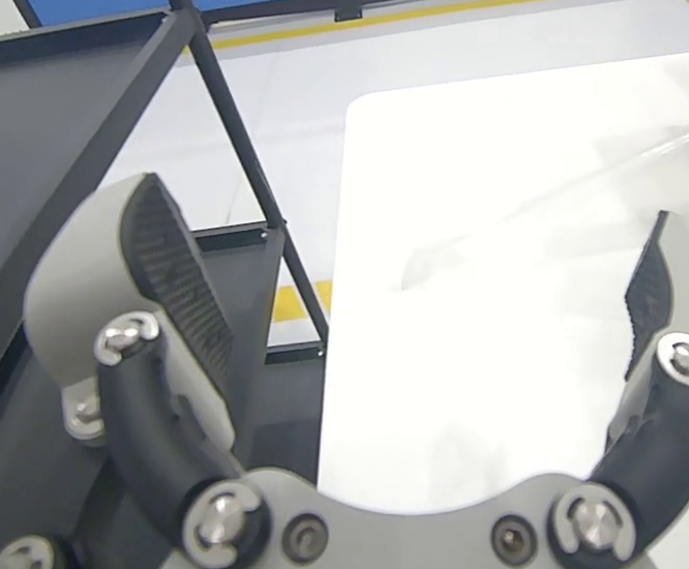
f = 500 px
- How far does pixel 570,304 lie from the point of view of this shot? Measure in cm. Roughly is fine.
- Roughly 33 centimetres
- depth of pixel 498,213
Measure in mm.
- Roughly 389 millimetres
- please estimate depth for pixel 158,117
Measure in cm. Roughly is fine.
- Roughly 193 centimetres
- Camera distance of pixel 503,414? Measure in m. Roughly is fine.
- Roughly 0.30 metres
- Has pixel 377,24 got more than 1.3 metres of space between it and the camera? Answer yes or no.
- Yes
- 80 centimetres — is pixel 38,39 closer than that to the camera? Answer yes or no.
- Yes
